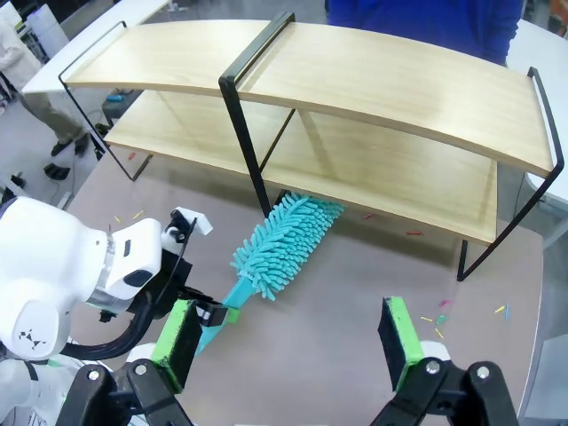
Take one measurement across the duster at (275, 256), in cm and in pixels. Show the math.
Physical size ≈ 9.5 cm
Edges: (251, 236), (296, 274)
Size in the image = √((296 - 251)² + (274 - 236)²) = 59 px
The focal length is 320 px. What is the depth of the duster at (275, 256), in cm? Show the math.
Depth = focal length · physical size / size in the image = 320 · 9.5 / 59 = 51.5 cm
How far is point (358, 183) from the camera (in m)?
0.495
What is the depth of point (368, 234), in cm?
62.6
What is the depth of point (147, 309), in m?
0.328
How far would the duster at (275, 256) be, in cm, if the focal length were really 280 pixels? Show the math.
Depth = focal length · physical size / size in the image = 280 · 9.5 / 59 = 45.1 cm
